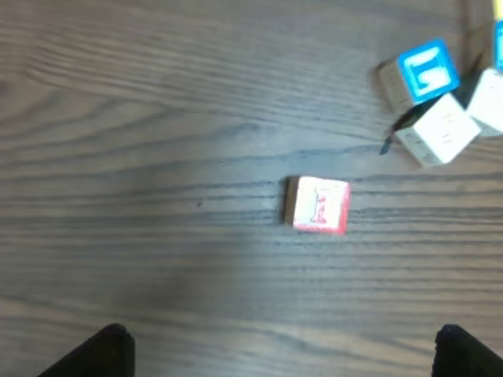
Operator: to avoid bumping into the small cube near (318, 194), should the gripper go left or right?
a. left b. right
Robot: a.
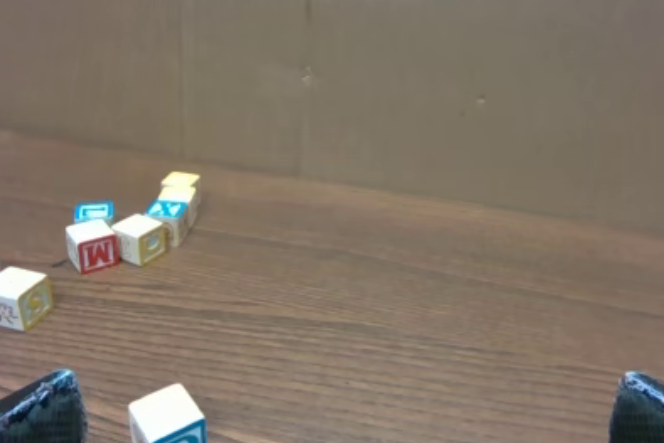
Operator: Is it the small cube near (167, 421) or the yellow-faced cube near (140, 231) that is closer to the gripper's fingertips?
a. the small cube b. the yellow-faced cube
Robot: a.
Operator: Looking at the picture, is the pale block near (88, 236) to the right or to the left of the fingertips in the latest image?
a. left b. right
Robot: a.
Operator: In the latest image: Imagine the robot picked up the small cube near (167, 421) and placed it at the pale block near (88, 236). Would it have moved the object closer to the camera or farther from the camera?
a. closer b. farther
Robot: b.
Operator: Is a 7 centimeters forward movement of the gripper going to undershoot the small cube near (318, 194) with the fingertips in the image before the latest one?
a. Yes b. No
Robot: a.
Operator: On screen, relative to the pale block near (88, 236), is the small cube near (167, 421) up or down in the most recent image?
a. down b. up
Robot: a.
